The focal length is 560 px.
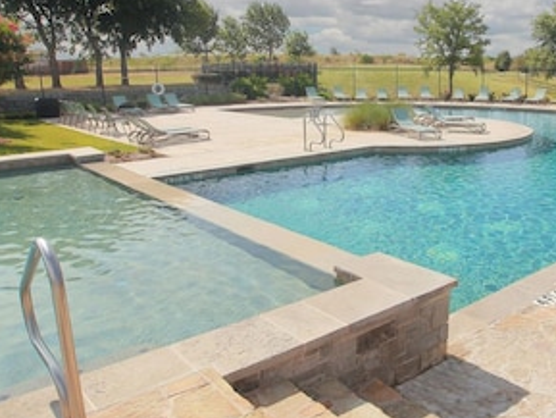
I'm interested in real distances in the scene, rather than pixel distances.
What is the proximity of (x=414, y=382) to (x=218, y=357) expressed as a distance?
146cm

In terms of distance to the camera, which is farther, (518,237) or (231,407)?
(518,237)

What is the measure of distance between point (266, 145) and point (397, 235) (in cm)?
653

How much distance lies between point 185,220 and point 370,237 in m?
2.43

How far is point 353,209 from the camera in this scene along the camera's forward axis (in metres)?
8.87

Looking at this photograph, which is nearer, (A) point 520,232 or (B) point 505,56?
(A) point 520,232

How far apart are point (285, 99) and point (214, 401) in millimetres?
25825

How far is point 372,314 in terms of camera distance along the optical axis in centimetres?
357

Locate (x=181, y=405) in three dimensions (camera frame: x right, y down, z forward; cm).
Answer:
(-44, 94, 290)

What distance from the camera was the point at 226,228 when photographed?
271 inches

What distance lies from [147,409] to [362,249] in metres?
4.57

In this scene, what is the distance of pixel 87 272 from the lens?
20.1ft

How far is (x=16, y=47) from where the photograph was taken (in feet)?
46.9

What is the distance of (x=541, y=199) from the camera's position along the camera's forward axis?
9.03 meters

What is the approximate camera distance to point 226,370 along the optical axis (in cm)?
313

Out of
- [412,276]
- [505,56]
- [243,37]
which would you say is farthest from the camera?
[243,37]

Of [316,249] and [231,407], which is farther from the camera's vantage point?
[316,249]

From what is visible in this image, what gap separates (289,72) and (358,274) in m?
27.0

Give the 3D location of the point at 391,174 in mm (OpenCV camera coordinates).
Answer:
(2350, -712, 11197)

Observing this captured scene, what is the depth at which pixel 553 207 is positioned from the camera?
857cm

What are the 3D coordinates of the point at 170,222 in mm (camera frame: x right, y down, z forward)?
(-1333, 159, 7673)

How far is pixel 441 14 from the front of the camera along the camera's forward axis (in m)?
26.1

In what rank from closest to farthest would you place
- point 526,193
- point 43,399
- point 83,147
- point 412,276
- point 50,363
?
1. point 50,363
2. point 43,399
3. point 412,276
4. point 526,193
5. point 83,147
